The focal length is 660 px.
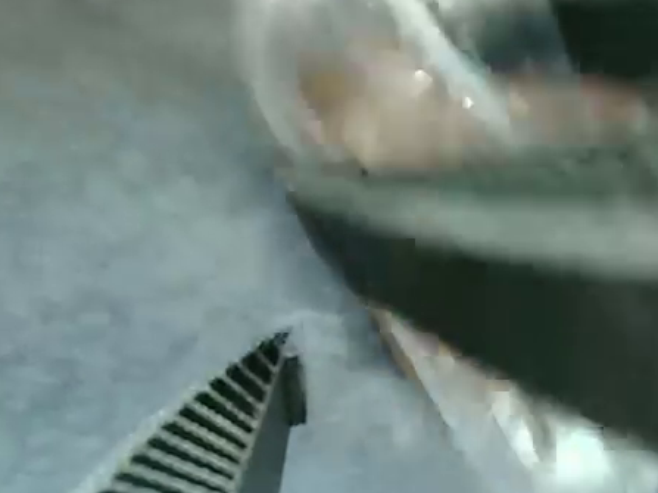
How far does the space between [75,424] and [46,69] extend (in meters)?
0.19

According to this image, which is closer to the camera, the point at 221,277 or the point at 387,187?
the point at 387,187

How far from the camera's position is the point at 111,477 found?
0.293 ft

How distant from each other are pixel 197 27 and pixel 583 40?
29.2cm

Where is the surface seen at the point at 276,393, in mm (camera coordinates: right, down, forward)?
(-9, 25, 114)

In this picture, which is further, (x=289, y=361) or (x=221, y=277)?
(x=221, y=277)

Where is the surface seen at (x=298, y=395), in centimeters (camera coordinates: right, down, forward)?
(-0.6, 2.8, 12.4)

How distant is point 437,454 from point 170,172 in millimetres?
171

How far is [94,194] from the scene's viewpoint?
11.92 inches

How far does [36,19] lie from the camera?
0.36 m

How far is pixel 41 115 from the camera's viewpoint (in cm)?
32.8

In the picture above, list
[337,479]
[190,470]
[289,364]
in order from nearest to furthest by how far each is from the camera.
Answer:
[190,470] < [289,364] < [337,479]

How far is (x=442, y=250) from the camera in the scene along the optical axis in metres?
0.06

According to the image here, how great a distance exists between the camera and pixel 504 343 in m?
0.06

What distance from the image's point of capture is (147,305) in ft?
0.90

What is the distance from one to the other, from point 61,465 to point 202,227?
108mm

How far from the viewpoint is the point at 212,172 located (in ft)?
1.01

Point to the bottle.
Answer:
[389,62]
